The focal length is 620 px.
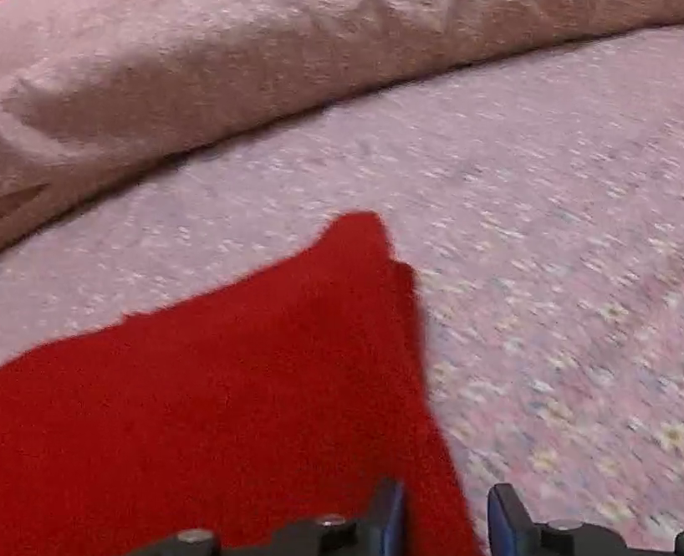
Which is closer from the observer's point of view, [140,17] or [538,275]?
[538,275]

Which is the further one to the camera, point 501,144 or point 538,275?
point 501,144

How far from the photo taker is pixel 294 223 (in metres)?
0.40

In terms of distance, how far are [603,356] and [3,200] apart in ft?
1.93

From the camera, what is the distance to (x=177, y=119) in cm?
58.5

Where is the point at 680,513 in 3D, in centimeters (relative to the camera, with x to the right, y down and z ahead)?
(9.3, 6.5, 14.5)

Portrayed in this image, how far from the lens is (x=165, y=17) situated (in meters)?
0.57

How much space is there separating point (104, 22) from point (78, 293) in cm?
68.8

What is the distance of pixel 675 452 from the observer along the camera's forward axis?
0.533ft

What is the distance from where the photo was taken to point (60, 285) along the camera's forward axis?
18.00 inches

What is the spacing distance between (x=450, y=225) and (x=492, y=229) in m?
0.03

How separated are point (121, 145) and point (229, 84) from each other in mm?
122

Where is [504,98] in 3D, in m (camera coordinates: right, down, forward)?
(0.131, -0.153, 0.493)

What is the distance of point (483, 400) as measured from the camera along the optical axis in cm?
21.0

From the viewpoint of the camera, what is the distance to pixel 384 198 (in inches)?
15.30

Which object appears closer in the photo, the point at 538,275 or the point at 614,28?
the point at 538,275

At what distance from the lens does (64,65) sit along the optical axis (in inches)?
22.19

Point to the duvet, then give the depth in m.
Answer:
(308, 17), 0.563 m
